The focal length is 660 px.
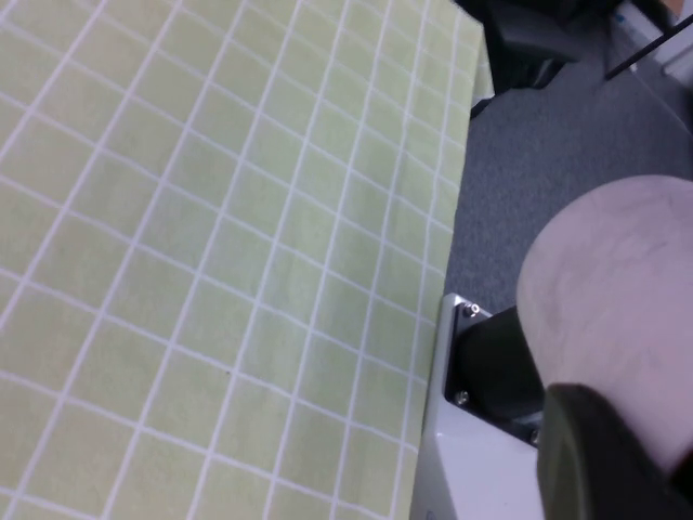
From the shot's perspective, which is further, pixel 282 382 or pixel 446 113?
pixel 446 113

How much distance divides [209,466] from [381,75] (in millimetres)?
328

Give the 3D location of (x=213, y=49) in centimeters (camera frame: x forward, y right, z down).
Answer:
(43.8, -8.8, -14.3)

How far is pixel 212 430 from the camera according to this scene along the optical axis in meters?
0.33

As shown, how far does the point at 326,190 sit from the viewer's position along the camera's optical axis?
1.442 feet

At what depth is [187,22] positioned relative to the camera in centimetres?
43.6

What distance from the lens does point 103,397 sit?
1.017ft

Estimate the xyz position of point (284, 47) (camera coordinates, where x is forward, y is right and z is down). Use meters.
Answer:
(0.475, -0.045, -0.157)

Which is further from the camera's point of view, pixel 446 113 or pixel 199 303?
pixel 446 113

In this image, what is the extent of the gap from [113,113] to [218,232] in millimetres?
88

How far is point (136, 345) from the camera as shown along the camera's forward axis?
0.33 m

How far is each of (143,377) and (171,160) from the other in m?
0.13

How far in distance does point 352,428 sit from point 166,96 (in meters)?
0.23

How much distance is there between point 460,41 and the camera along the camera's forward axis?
1.952 ft

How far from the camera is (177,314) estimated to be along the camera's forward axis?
0.35 meters

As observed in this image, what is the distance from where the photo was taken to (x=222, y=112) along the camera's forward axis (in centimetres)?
41.9

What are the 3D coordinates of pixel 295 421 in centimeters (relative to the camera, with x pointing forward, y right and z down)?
(35.9, -2.8, 8.5)

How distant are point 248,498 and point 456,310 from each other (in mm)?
185

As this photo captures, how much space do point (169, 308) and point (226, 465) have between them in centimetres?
8.5

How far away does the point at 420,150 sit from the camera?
506 millimetres

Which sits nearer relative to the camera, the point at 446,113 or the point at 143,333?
the point at 143,333
